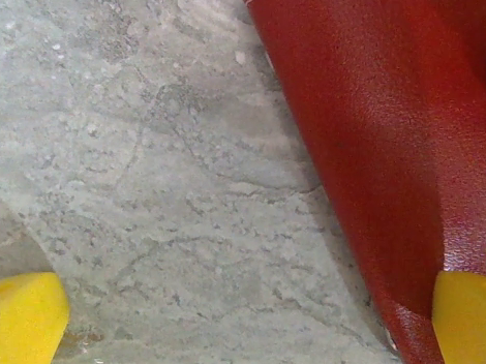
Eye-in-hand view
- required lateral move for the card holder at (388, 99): right
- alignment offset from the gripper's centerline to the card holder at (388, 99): 0.029 m to the right; 0.044 m up
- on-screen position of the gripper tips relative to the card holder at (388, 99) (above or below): below
